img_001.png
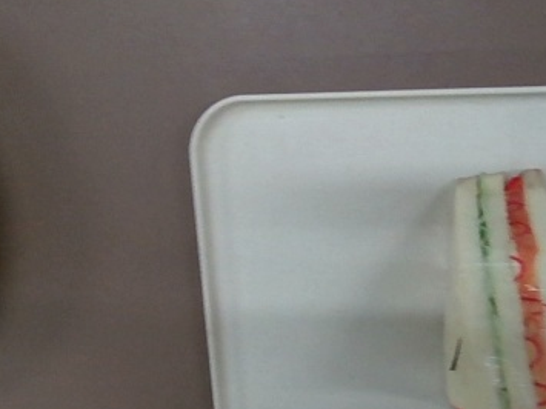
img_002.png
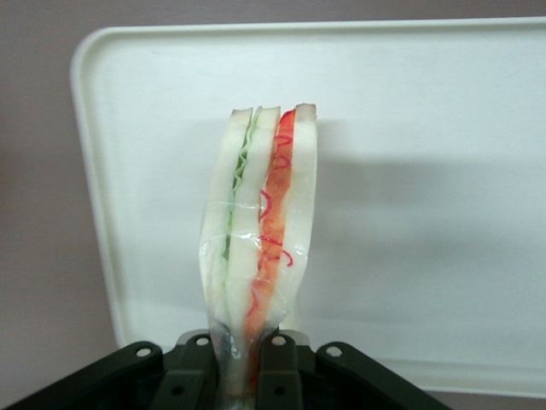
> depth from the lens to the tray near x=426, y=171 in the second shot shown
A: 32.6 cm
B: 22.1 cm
B: 22.1 cm
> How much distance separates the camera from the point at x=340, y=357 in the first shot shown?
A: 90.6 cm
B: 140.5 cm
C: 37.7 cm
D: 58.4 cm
C: 37.7 cm
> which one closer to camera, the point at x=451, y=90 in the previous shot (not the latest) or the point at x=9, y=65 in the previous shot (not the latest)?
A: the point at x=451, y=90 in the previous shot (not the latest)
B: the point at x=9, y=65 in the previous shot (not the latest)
A: the point at x=451, y=90 in the previous shot (not the latest)
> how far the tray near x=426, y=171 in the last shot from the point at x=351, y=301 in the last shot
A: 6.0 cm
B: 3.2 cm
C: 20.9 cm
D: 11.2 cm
D: 11.2 cm
